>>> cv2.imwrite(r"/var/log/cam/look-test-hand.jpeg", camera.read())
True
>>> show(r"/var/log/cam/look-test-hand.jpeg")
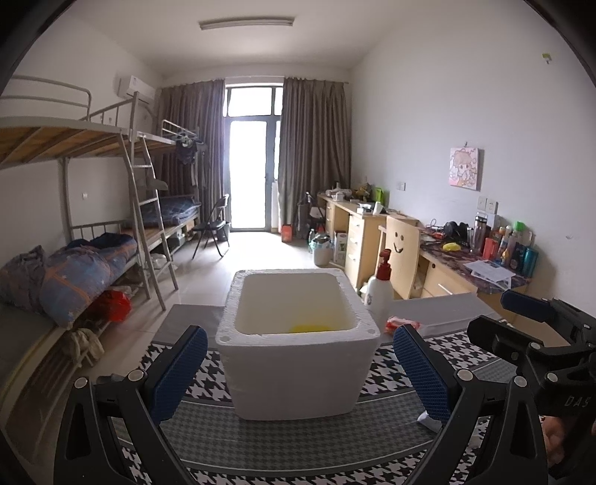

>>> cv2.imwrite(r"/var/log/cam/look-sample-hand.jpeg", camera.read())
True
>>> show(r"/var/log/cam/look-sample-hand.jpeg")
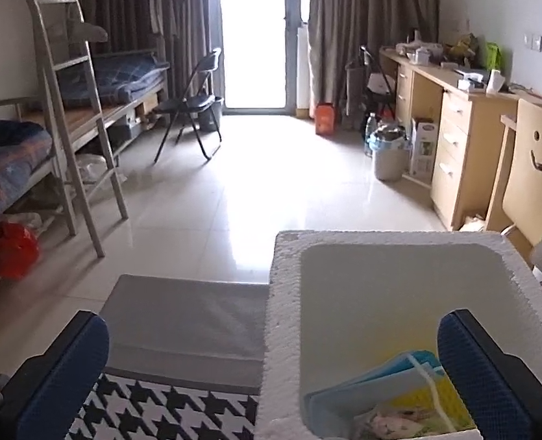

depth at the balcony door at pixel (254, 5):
3.34 m.
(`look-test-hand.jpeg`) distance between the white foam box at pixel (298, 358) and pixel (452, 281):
0.90 m.
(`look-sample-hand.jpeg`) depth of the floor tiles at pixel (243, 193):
2.38 m.
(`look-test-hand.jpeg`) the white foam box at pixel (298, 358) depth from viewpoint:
0.22 m.
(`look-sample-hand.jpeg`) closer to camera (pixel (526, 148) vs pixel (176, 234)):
Pixel (526, 148).
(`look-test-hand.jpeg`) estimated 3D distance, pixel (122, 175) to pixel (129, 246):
1.85 m.
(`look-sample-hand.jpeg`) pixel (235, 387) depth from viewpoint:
0.35 m.
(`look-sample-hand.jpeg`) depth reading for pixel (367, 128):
2.74 m.
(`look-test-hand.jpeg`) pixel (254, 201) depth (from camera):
3.81 m.
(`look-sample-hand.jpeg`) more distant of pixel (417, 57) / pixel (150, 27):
Pixel (150, 27).
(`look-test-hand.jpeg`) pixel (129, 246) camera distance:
1.45 m.
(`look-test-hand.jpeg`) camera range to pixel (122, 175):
2.37 m.
